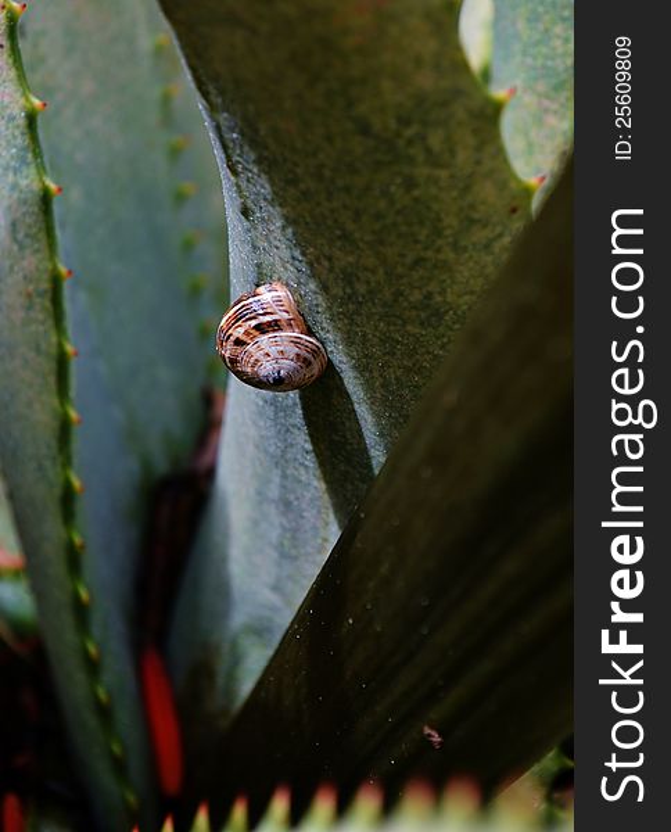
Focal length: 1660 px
Distance of the aloe leaf at (x=442, y=570) from the lens? About 230mm from the camera.
How long would a straight line from the brown striped shell at (x=269, y=341) to the surface at (x=334, y=319) be? Roughly 12mm in a straight line.
depth from camera for the brown striped shell at (x=269, y=341) The camera is 268mm from the brown striped shell at (x=269, y=341).
